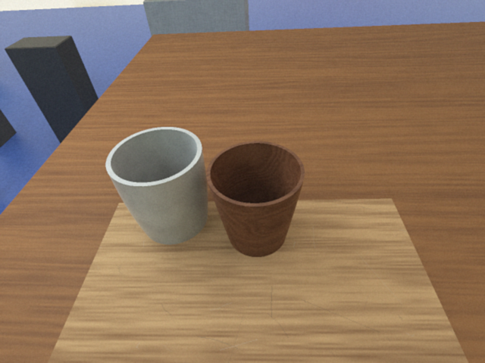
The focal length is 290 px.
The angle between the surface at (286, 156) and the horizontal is 84°.
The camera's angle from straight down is 46°.
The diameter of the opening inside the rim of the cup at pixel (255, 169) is 3 inches.
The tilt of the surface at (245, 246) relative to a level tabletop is 82°.
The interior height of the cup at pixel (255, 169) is 3 inches.
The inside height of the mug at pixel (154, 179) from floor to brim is 3 inches.
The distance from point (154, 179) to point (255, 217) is 5 inches.
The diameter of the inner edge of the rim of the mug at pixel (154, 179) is 3 inches.
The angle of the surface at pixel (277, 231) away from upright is 8°.
